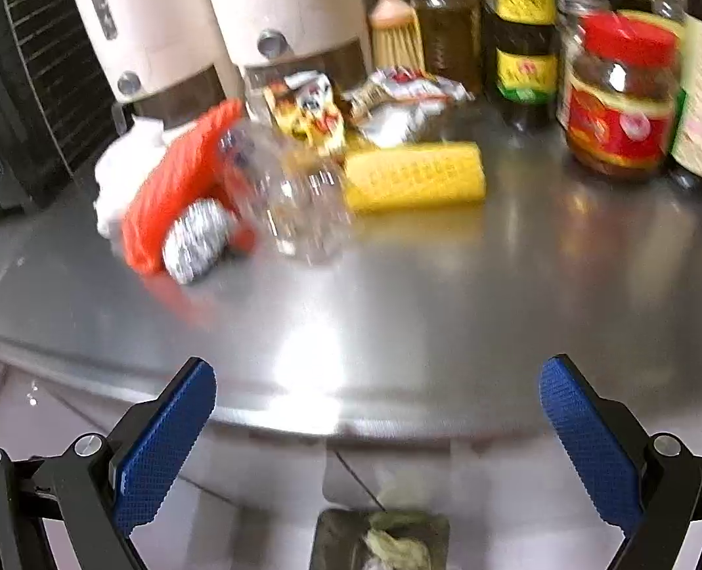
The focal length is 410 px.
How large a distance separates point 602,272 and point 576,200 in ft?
0.218

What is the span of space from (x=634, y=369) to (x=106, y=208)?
398mm

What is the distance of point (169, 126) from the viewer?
1.379 ft

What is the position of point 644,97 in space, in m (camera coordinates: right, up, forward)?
(0.186, 0.115, 0.186)

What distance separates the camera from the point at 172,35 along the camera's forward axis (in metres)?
0.334

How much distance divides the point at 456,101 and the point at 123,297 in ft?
0.962

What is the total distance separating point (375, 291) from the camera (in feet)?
0.742

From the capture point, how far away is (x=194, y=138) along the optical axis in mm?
266

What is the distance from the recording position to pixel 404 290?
0.223m

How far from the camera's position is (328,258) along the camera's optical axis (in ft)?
0.825

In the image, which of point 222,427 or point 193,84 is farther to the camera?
point 193,84

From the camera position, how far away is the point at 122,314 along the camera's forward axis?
0.825 feet

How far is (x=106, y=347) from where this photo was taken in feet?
0.770

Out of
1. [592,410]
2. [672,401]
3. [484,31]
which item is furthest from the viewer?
[484,31]

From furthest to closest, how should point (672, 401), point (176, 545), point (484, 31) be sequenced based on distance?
point (176, 545)
point (484, 31)
point (672, 401)

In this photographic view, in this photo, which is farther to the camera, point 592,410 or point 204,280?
point 204,280

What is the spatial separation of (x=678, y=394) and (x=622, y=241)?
0.107m

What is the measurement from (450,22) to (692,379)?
0.336m

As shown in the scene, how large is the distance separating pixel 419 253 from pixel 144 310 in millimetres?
186

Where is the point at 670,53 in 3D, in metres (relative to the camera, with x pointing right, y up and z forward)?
(0.201, 0.142, 0.163)

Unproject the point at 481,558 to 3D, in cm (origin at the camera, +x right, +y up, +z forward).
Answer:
(26.4, -58.9, 68.3)

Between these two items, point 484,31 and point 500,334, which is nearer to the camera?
point 500,334

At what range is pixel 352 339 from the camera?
0.209m
